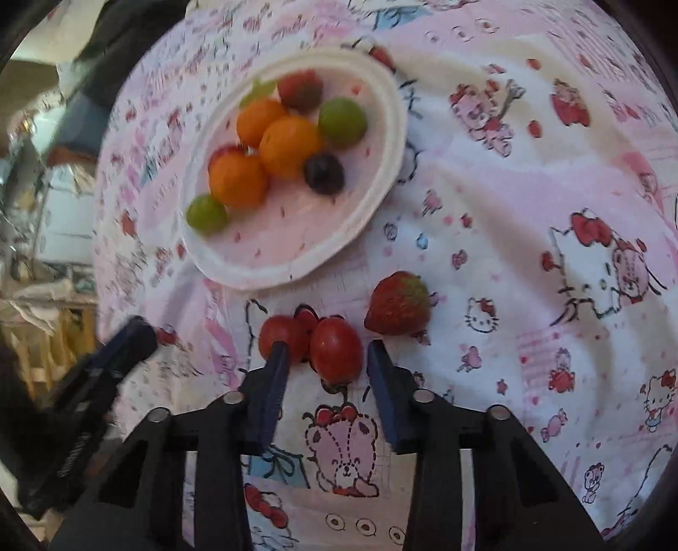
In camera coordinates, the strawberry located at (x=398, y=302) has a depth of 0.11 m.
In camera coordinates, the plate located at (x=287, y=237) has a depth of 0.17 m.
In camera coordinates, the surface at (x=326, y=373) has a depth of 0.13 m.
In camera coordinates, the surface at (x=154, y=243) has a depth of 0.25 m.
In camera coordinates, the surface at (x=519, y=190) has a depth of 0.10 m.
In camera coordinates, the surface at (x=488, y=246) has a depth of 0.11 m.
